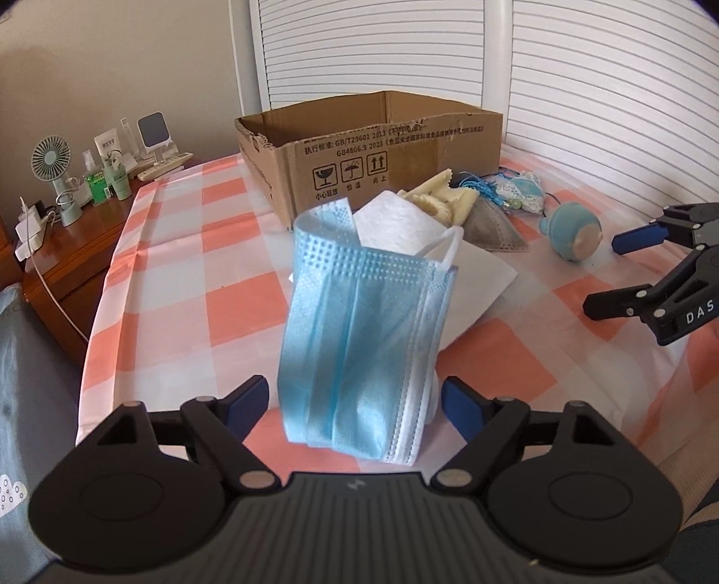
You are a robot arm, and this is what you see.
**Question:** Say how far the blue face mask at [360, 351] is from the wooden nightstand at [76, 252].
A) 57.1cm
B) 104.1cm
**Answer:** A) 57.1cm

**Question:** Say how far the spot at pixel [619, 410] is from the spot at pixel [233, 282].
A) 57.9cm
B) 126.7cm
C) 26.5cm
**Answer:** C) 26.5cm

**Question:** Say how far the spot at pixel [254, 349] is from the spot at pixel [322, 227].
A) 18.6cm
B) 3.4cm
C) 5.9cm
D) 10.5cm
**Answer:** D) 10.5cm

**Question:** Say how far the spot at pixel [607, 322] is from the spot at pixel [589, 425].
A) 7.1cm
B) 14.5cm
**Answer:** B) 14.5cm

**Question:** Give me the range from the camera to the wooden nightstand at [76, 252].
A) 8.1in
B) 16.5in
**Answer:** B) 16.5in

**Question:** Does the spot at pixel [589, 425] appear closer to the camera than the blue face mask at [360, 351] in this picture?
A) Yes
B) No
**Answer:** A) Yes

